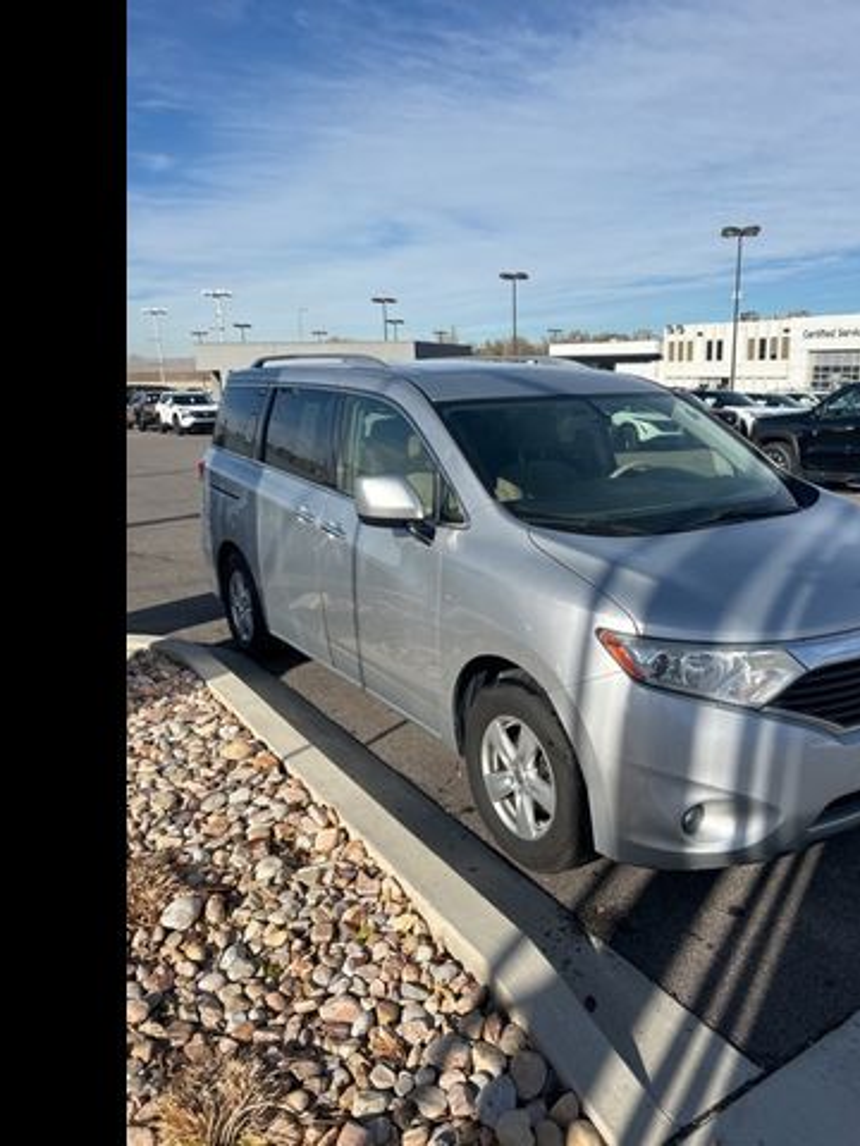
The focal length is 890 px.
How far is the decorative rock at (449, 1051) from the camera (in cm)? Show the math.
Edges: (424, 1051), (469, 1051)
True size ~ 11.6 cm
Size in the image = 469 - 424 = 45 px
Depth = focal length * true size / size in the image = 890 * 11.6 / 45 = 229.4 cm
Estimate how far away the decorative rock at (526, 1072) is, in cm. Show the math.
Edges: (528, 1049), (528, 1101)
True size ~ 12.8 cm
Size in the image = 1101 - 1049 = 52 px
Depth = focal length * true size / size in the image = 890 * 12.8 / 52 = 219.1 cm
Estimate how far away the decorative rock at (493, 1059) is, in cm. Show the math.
Edges: (470, 1054), (511, 1054)
True size ~ 10.4 cm
Size in the image = 511 - 470 = 41 px
Depth = focal length * true size / size in the image = 890 * 10.4 / 41 = 225.8 cm
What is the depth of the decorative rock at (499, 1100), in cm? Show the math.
Edges: (495, 1076), (495, 1126)
True size ~ 11.8 cm
Size in the image = 1126 - 1076 = 50 px
Depth = focal length * true size / size in the image = 890 * 11.8 / 50 = 210.0 cm
